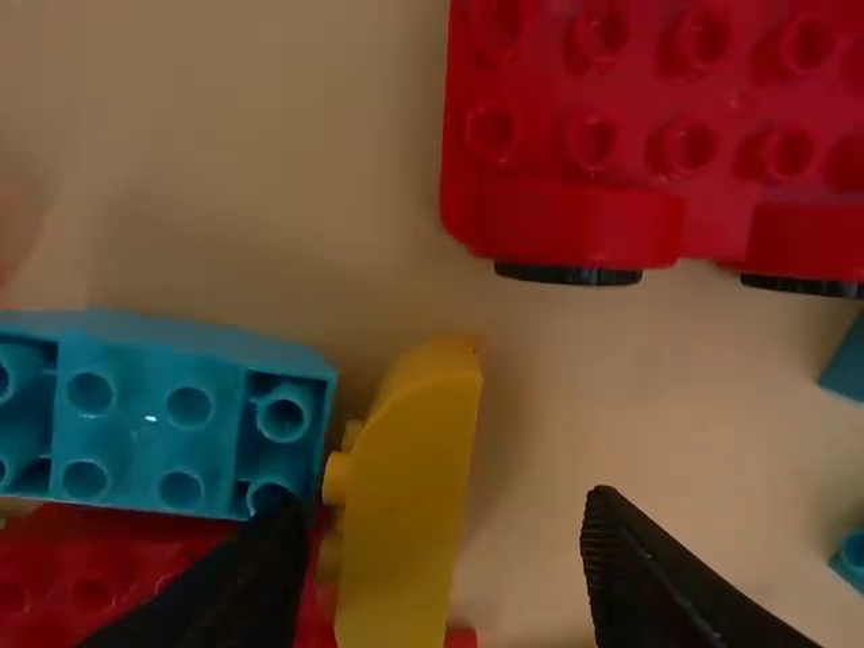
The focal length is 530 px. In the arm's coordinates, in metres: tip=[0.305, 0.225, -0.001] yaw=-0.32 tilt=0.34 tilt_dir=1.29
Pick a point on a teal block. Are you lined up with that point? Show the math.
Teal block: at (164, 425)
Spot straight below the gripper: (446, 520)
Error right in the image: about -0.047 m
Error up in the image: about 0.019 m
Image right, in the arm's axes = (cos(yaw), sin(yaw)) = (cos(-0.32), sin(-0.32)) = (0.949, -0.315)
Image up, in the arm's axes = (-sin(yaw), cos(yaw)) = (0.315, 0.949)
Move = error right * image right + error up * image up = -0.047 * (0.949, -0.315) + 0.019 * (0.315, 0.949) = (-0.039, 0.033) m
Goal = tip + move = (0.305, 0.225) + (-0.039, 0.033) = (0.266, 0.258) m
Distance to move = sqrt((-0.039)^2 + 0.033^2) = 0.051 m
Lined up (within 0.02 m)? 0.051 >= 0.02, so no
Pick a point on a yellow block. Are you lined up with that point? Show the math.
Yellow block: at (407, 519)
Spot straight below the gripper: (446, 520)
Error right in the image: about -0.007 m
Error up in the image: about 0.004 m
Image right, in the arm's axes = (cos(yaw), sin(yaw)) = (cos(-0.32), sin(-0.32)) = (0.949, -0.315)
Image up, in the arm's axes = (-sin(yaw), cos(yaw)) = (0.315, 0.949)
Move = error right * image right + error up * image up = -0.007 * (0.949, -0.315) + 0.004 * (0.315, 0.949) = (-0.005, 0.006) m
Goal = tip + move = (0.305, 0.225) + (-0.005, 0.006) = (0.300, 0.231) m
Distance to move = sqrt((-0.005)^2 + 0.006^2) = 0.008 m
Lined up (within 0.02 m)? 0.008 < 0.02, so yes
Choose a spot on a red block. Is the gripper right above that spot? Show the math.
Red block: at (81, 582)
Spot straight below the gripper: (446, 520)
Error right in the image: about -0.065 m
Error up in the image: about -0.010 m
Image right, in the arm's axes = (cos(yaw), sin(yaw)) = (cos(-0.32), sin(-0.32)) = (0.949, -0.315)
Image up, in the arm's axes = (-sin(yaw), cos(yaw)) = (0.315, 0.949)
Move = error right * image right + error up * image up = -0.065 * (0.949, -0.315) + (-0.010) * (0.315, 0.949) = (-0.065, 0.011) m
Goal = tip + move = (0.305, 0.225) + (-0.065, 0.011) = (0.240, 0.236) m
Distance to move = sqrt((-0.065)^2 + 0.011^2) = 0.066 m
Lined up (within 0.02 m)? 0.066 >= 0.02, so no
